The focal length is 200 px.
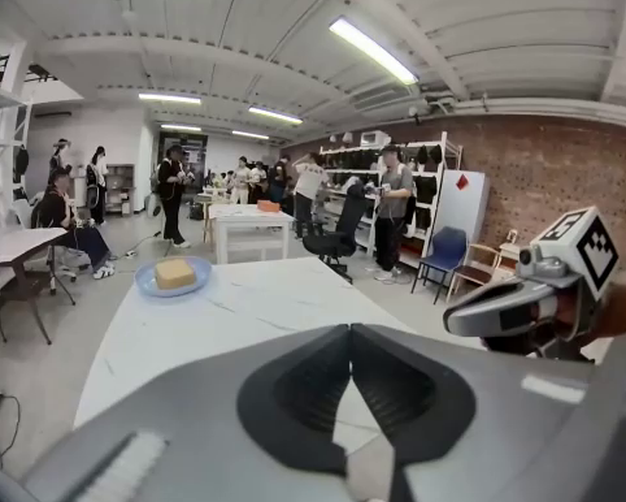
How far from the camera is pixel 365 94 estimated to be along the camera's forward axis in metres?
2.749

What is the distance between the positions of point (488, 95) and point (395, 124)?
1.763m

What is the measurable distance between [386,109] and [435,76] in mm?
1062

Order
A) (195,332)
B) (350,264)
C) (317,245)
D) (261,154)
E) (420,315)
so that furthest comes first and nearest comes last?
(261,154) > (350,264) > (317,245) > (420,315) > (195,332)

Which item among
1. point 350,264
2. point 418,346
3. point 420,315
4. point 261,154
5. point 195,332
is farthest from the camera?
point 261,154

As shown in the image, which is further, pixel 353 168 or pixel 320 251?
pixel 353 168

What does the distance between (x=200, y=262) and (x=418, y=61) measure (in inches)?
122.63

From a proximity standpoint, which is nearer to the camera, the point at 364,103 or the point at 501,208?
the point at 501,208

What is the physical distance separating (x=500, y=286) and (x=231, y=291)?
0.623 metres

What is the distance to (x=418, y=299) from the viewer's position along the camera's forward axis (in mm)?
1980

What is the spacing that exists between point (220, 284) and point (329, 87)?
367.4cm

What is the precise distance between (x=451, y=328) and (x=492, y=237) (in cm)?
299.3

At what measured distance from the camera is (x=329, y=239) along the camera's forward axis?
2.160 m

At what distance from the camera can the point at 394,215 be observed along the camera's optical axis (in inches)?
84.06

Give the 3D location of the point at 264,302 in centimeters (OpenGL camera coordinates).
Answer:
(-13.8, -14.5, -55.2)

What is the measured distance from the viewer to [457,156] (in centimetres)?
218.8

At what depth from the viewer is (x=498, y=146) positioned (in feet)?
5.663

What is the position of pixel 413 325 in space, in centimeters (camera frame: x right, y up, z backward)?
(87.5, -68.9, -156.4)

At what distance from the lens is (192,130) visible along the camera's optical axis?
4679 millimetres

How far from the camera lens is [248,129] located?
5283mm

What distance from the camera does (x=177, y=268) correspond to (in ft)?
1.826

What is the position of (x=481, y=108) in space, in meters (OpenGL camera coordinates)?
(2.205, 1.889, -1.621)

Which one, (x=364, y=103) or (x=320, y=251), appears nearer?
(x=320, y=251)
